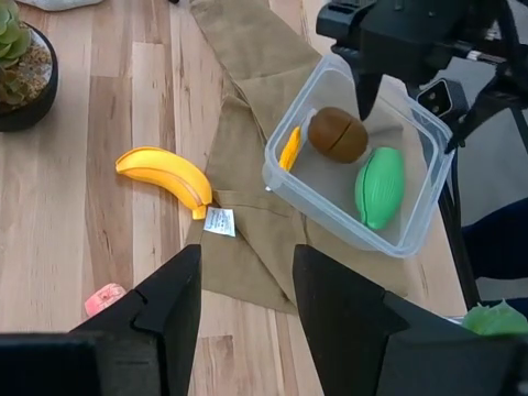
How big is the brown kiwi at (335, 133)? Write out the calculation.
Physical size ≈ 6.9 cm
Endpoints: (310, 120), (365, 150)
Apparent size = sqrt((365 - 310)^2 + (150 - 120)^2) = 63 px
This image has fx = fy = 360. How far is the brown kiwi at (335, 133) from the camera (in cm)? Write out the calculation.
Distance from the camera = focal length * physical size / apparent size = 360 * 6.9 / 63 = 39.4 cm
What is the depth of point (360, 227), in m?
0.320
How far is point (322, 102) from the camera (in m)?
0.416
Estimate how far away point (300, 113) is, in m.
0.358
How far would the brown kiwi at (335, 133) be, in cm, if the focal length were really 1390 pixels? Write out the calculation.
Distance from the camera = focal length * physical size / apparent size = 1390 * 6.9 / 63 = 152.2 cm
